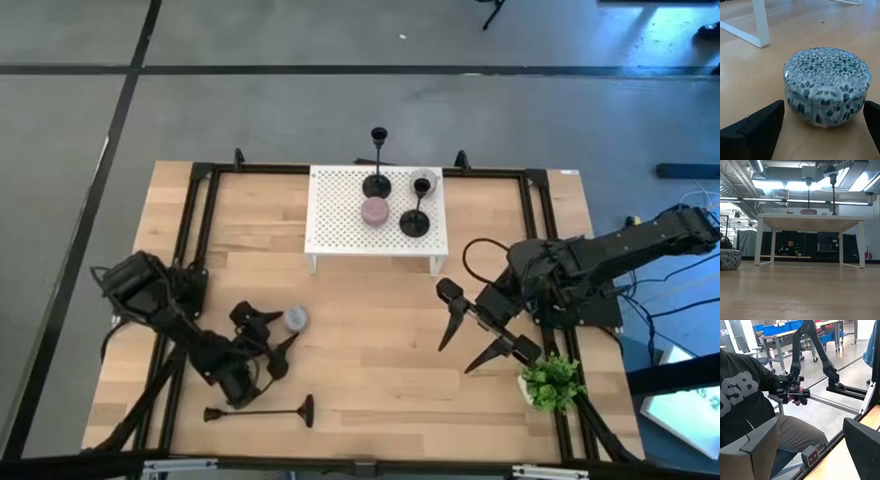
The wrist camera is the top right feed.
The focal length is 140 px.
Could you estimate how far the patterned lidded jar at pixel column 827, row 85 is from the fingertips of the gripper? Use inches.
1.2
